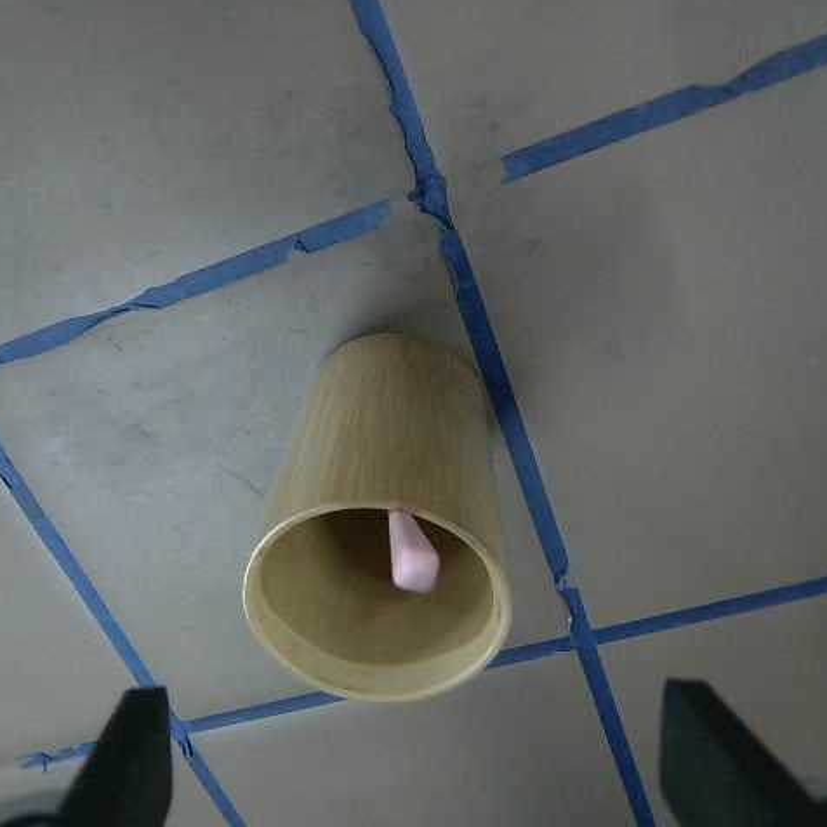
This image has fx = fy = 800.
The wooden cup at pixel <381, 452> sits 25.5 centimetres from the camera.
The real width of the wooden cup at pixel <381, 452> is roughly 7.7 centimetres.
